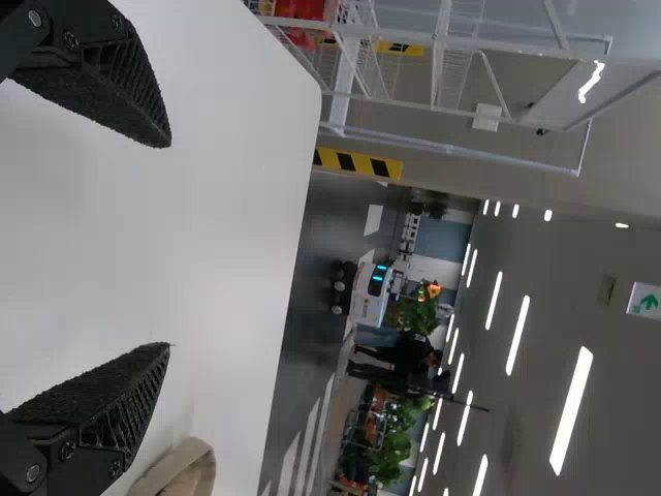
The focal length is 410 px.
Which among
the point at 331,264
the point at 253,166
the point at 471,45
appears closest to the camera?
the point at 253,166

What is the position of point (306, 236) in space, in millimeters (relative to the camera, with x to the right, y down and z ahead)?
(-211, -71, 3647)

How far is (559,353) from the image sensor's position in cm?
446.5

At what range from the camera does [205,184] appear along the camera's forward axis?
13.59 inches

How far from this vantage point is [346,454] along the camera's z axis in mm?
8360

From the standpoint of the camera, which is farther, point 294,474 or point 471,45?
point 294,474

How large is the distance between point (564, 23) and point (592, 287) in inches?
118.02

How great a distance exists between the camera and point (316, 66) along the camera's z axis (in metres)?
2.163

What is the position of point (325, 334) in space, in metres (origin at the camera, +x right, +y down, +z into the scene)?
(-0.052, 1.197, 5.389)

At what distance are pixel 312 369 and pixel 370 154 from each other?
3.551 metres

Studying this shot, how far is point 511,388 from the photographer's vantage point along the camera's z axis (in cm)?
577.3

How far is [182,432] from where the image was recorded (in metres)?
0.396

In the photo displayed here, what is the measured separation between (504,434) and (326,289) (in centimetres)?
328.3

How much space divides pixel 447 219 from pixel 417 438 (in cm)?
577.6

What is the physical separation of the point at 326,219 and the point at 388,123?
215.2cm

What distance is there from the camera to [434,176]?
209.5 cm

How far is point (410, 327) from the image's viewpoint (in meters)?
9.515

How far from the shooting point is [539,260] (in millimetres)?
5948

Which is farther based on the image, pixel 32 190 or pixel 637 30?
pixel 637 30

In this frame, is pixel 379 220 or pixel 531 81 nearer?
pixel 531 81

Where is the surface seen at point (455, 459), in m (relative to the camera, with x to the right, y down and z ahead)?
(2.444, 4.173, 7.794)

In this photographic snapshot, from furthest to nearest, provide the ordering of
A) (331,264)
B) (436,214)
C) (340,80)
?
(436,214) → (331,264) → (340,80)

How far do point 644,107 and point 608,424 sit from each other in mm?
2565
